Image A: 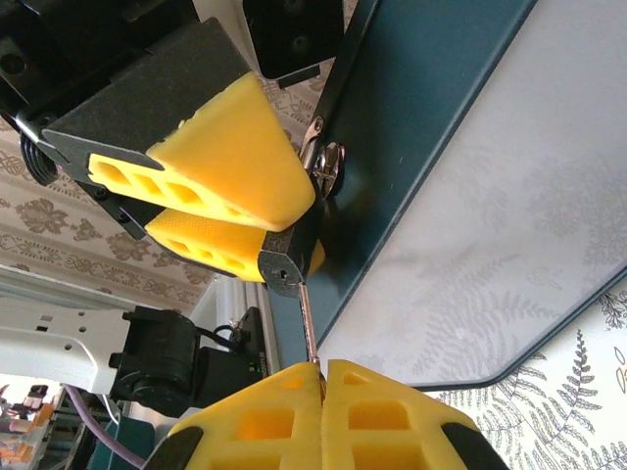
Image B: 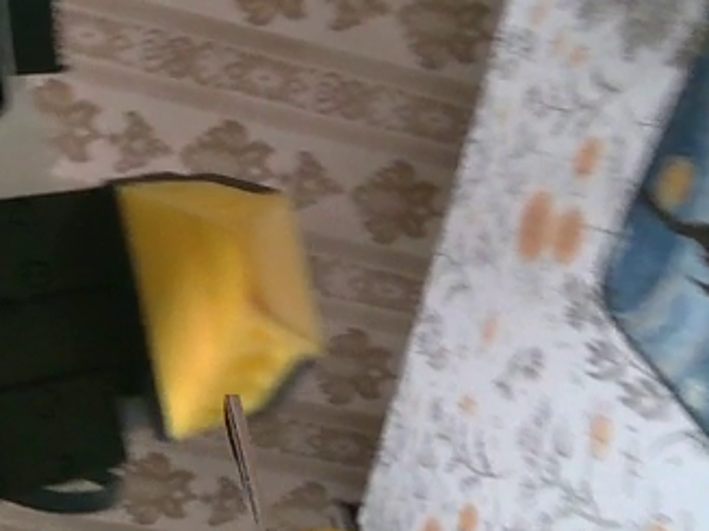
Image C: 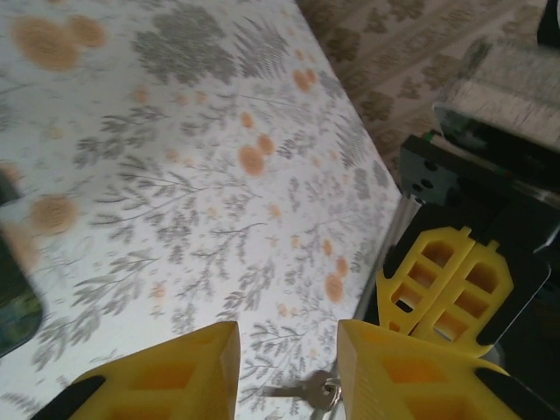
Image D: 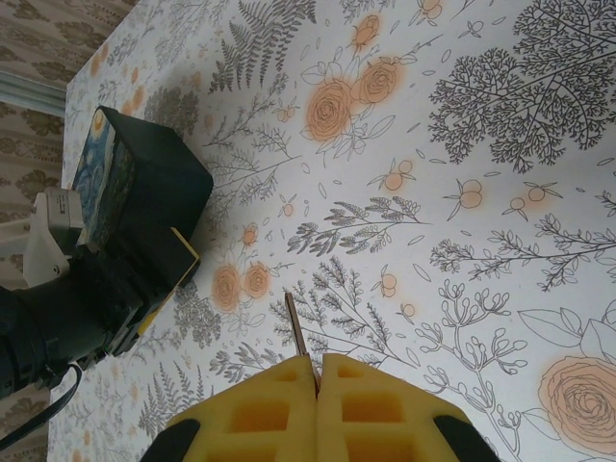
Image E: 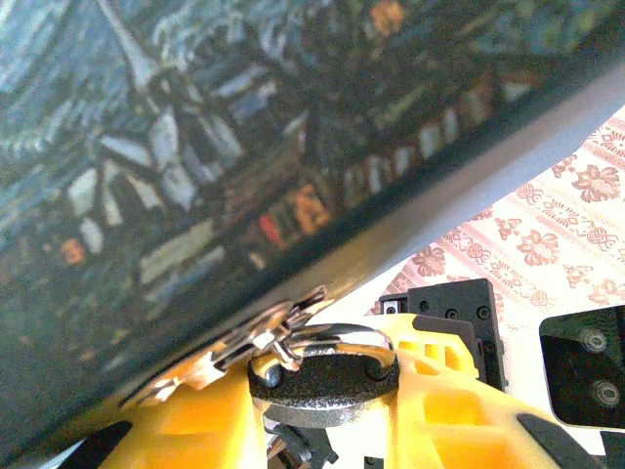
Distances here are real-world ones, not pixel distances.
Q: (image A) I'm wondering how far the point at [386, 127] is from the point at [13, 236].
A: 71.0 cm
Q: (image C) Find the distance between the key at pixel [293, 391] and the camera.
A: 35.8 cm
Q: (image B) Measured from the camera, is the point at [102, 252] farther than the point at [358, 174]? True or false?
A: false
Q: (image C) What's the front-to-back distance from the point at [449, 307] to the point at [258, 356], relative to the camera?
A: 20.2 cm
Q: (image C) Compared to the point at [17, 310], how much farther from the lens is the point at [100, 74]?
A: 14.5 cm
